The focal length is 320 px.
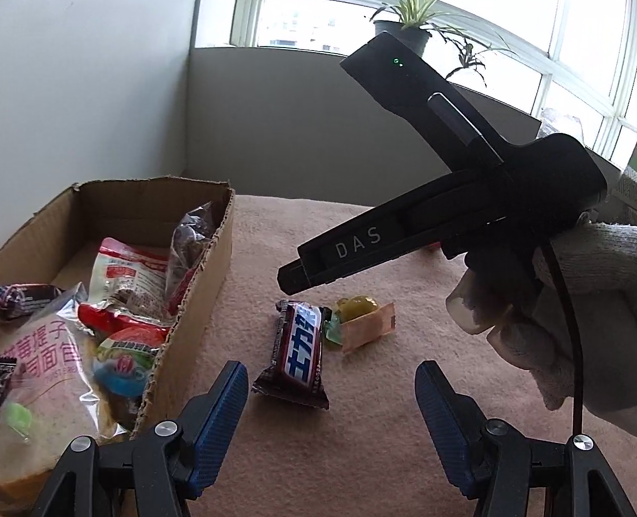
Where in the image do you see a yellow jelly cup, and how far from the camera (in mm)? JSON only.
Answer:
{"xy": [357, 308], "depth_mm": 211}

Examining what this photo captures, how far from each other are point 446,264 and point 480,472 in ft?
0.862

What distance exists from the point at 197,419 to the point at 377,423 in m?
0.111

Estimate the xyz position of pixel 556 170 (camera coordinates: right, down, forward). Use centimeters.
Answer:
(7.5, -3.0, 7.6)

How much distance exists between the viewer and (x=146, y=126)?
46.7cm

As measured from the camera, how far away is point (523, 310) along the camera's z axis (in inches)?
4.32

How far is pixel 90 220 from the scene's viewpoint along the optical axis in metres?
0.239

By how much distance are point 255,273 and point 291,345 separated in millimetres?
92

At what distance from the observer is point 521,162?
0.084 metres

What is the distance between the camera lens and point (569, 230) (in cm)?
8.2

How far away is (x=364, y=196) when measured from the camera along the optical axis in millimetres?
823

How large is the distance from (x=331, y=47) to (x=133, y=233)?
4.490 ft

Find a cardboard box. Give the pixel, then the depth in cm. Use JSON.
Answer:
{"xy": [195, 297], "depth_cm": 14.1}

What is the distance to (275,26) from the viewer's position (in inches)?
44.86

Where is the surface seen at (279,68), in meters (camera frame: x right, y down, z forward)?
(-0.093, -0.436, 0.622)

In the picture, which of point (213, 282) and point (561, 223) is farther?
point (213, 282)

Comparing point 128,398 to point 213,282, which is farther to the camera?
point 213,282

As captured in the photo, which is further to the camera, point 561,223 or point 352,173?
point 352,173

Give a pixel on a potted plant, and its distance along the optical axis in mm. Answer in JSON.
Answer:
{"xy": [407, 26], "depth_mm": 558}

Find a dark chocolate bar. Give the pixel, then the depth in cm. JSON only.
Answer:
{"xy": [298, 349], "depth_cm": 17.1}

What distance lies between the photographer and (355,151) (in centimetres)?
75.1
